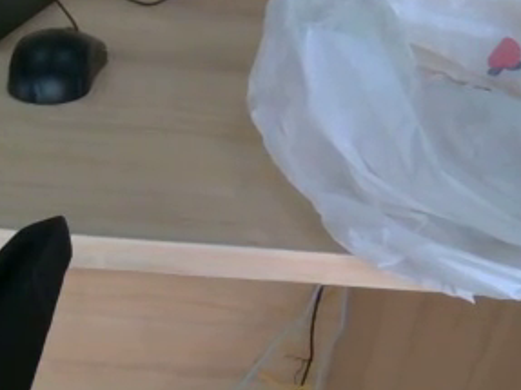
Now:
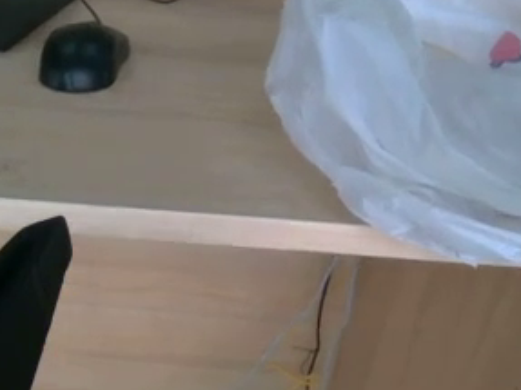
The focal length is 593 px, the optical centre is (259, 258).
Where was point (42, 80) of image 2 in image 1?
[10, 91]
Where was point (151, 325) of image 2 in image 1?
[141, 334]
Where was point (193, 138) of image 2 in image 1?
[169, 155]
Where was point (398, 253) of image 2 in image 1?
[388, 285]
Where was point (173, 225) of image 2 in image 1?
[142, 256]
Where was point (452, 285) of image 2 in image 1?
[449, 301]
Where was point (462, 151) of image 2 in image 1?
[457, 178]
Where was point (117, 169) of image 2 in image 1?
[84, 191]
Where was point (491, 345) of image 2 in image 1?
[489, 368]
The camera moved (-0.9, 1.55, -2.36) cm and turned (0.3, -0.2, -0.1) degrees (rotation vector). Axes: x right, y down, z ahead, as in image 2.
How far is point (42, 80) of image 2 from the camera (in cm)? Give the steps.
Match in image 1: (10, 91)
Lens distortion: small
Without the rotation = (10, 91) rotated by (-0.3, 0.2, 0.1) degrees = (13, 94)
Disparity in x = 13 - 42 = -29 px
Pixels from centre = 13 - 259 = -246 px
Depth = (focal length · move right - pixels from centre · move ahead) / disparity = (593 · (-0.9) - (-246) · (-2.36)) / (-29) = (-533.7 - 580.56) / (-29) = -1114.26 / (-29) = 38.4 cm
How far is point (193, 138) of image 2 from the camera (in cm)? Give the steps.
Match in image 1: (169, 155)
Lens distortion: small
Without the rotation = (169, 155) rotated by (-0.3, 0.2, 0.1) degrees = (171, 158)
Disparity in x = 171 - 193 = -22 px
Pixels from centre = 171 - 259 = -88 px
Depth = (focal length · move right - pixels from centre · move ahead) / disparity = (593 · (-0.9) - (-88) · (-2.36)) / (-22) = (-533.7 - 207.68) / (-22) = -741.38 / (-22) = 33.7 cm
